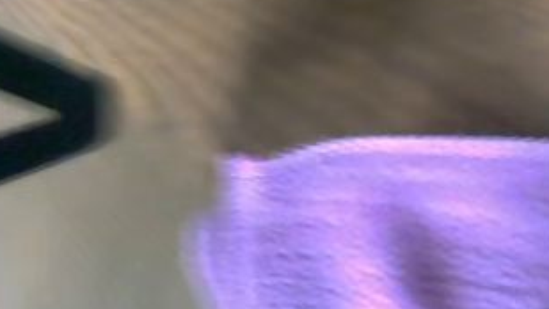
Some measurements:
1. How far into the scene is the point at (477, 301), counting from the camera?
15.8 cm.
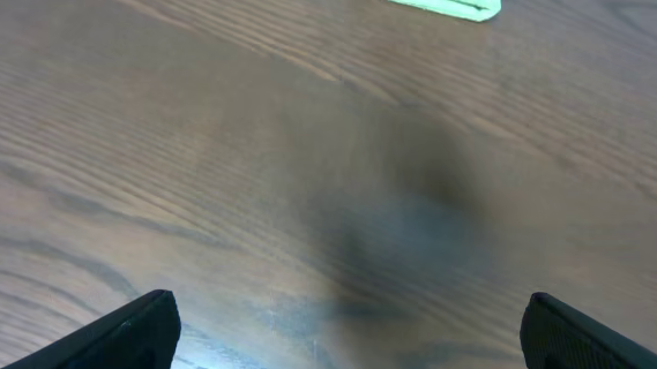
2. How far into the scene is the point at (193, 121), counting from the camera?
34.2 cm.
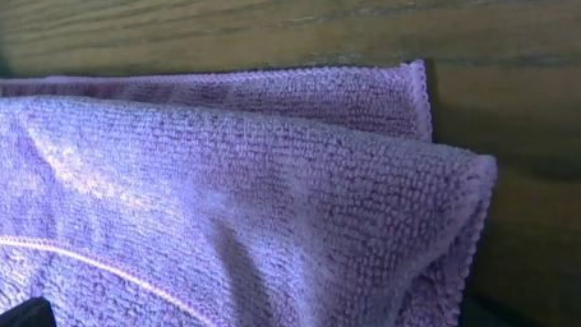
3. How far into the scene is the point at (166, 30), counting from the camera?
16.4 cm.
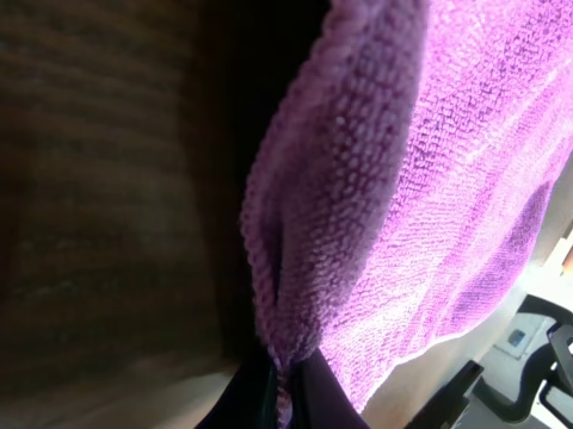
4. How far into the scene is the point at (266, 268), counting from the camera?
7.7 cm.
